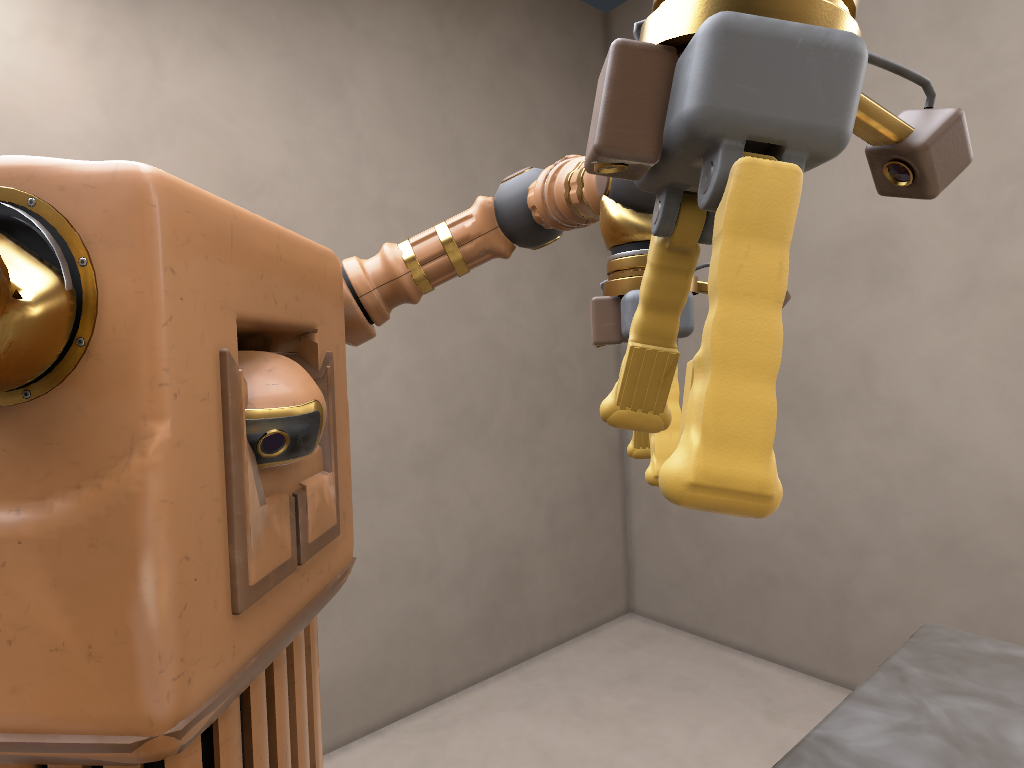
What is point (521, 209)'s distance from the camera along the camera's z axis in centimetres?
70.4

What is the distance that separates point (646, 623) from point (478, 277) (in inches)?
59.71

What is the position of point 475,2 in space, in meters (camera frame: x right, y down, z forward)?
(-0.122, -1.272, 2.065)

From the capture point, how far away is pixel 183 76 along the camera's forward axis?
149.4 cm

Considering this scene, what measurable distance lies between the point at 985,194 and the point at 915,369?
478 millimetres

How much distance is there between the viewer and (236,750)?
0.45 m

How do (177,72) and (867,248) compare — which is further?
(867,248)

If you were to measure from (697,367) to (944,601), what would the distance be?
2.03 meters

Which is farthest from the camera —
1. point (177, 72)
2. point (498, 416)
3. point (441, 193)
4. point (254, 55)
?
point (498, 416)

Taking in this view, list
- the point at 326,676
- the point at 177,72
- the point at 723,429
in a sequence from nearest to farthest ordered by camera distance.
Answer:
the point at 723,429 → the point at 177,72 → the point at 326,676

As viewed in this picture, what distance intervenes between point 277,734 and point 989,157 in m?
1.98

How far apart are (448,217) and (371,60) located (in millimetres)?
495

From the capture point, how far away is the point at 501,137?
213.7cm

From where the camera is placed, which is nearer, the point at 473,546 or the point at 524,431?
the point at 473,546

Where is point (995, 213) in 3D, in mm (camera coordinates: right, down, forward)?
(1236, -436, 1582)

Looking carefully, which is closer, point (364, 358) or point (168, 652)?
point (168, 652)

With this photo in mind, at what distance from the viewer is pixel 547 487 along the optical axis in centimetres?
227.8

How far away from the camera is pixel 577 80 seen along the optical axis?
7.816 ft

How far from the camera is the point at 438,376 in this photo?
6.458 ft

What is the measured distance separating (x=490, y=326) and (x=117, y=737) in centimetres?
180.5

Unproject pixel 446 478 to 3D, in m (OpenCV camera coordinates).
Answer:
(-0.210, 0.303, 1.988)

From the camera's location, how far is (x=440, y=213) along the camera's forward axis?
1.97 metres

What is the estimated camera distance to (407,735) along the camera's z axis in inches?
70.72
